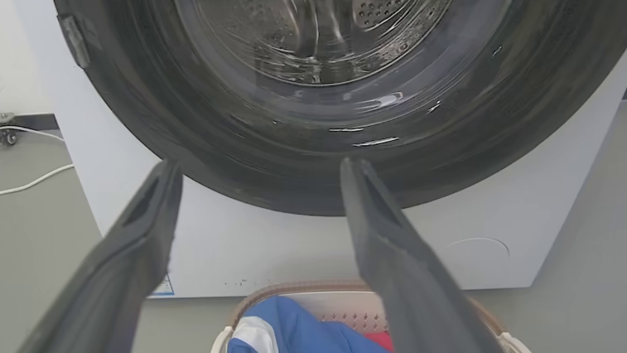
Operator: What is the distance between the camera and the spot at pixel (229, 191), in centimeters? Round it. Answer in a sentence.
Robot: The camera sees the spot at pixel (229, 191) at a depth of 44 cm.
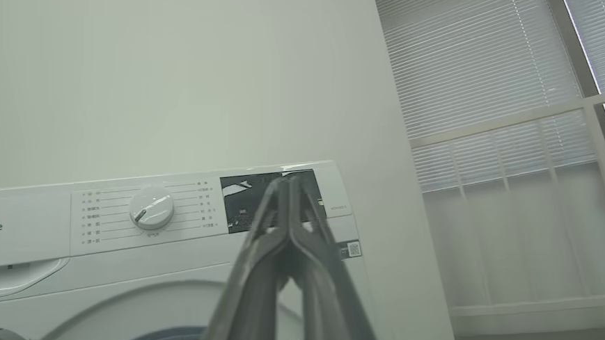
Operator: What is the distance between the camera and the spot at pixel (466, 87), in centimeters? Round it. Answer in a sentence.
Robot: The camera sees the spot at pixel (466, 87) at a depth of 172 cm.
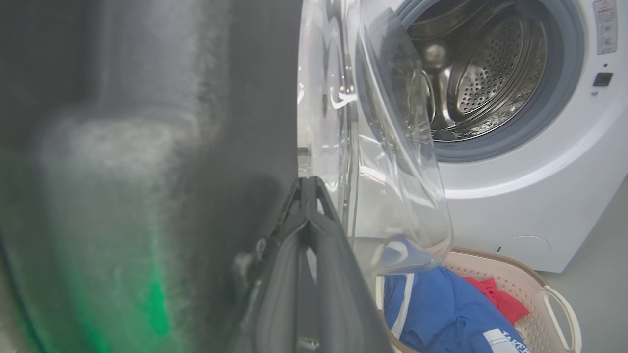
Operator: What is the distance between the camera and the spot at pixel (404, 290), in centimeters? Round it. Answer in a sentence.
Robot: The camera sees the spot at pixel (404, 290) at a depth of 45 cm.
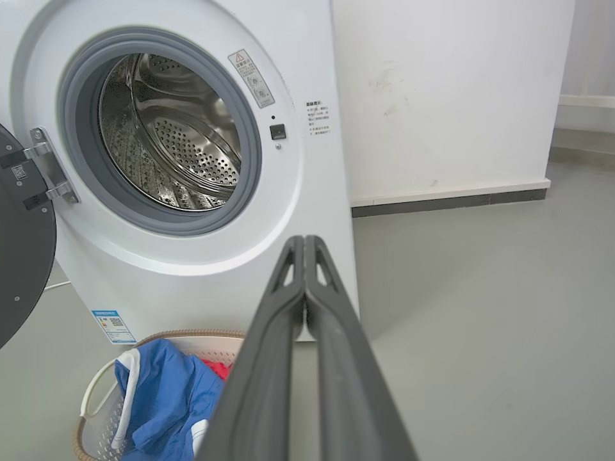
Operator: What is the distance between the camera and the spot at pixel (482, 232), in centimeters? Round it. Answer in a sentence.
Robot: The camera sees the spot at pixel (482, 232) at a depth of 100 cm.
